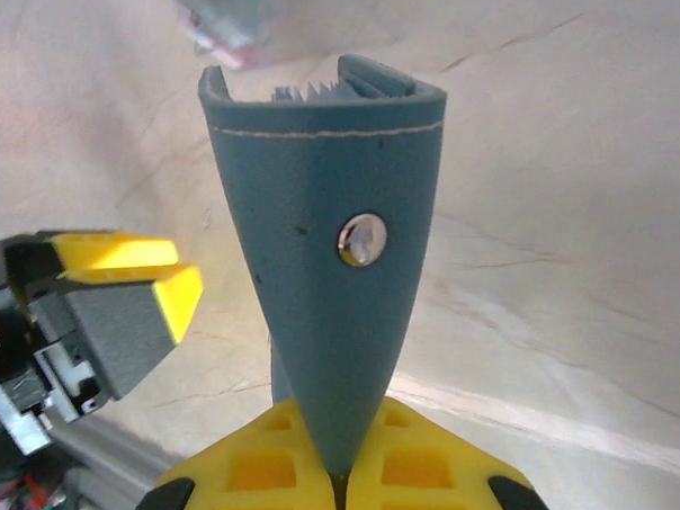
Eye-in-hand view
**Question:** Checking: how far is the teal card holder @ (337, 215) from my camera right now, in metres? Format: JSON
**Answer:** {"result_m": 0.055}

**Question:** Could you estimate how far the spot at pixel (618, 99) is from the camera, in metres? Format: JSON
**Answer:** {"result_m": 0.152}

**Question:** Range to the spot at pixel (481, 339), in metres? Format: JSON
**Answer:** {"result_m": 0.183}

